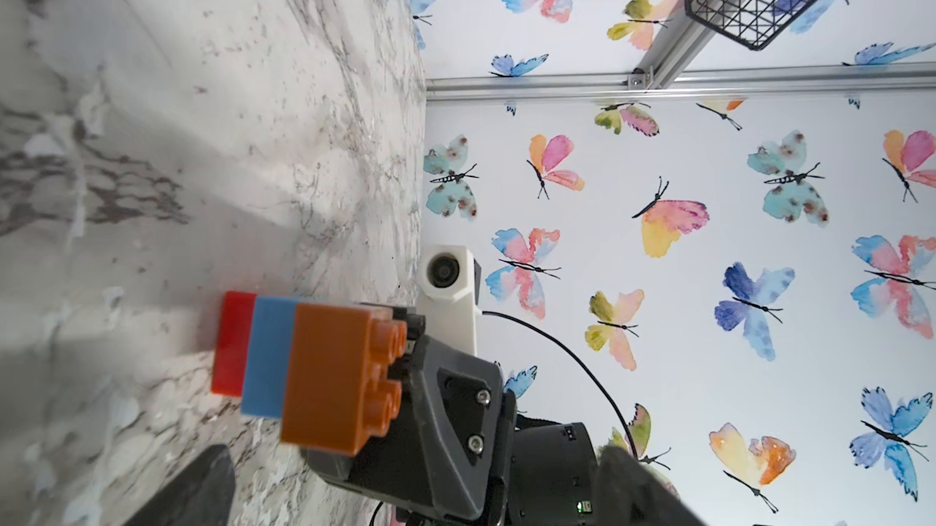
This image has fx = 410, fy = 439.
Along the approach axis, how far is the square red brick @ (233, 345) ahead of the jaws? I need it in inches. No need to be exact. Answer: 2 inches
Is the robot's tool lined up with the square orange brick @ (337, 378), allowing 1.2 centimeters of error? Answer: nope
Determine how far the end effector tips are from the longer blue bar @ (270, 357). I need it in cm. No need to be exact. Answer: 5 centimeters
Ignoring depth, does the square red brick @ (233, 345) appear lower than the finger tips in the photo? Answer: nope
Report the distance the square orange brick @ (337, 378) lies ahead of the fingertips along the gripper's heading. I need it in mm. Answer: 7 millimeters
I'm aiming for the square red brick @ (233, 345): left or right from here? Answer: left
